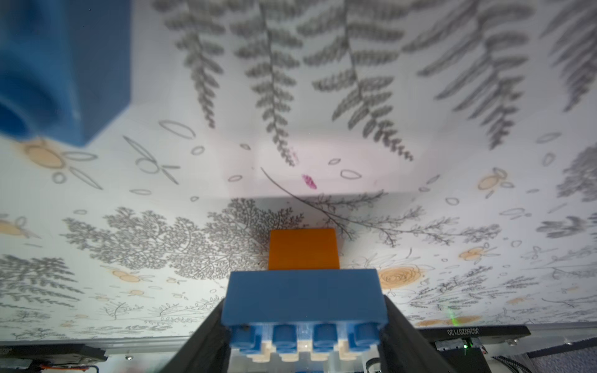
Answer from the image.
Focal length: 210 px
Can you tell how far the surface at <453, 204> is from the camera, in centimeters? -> Roughly 9.4 centimeters.
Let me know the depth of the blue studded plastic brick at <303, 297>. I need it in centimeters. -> Roughly 8.0 centimeters.
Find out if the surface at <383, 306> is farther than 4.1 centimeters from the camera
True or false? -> True.
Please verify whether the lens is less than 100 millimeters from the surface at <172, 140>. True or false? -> True.
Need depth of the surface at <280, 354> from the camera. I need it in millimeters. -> Roughly 86 millimeters.
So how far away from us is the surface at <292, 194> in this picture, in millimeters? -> Roughly 86 millimeters.
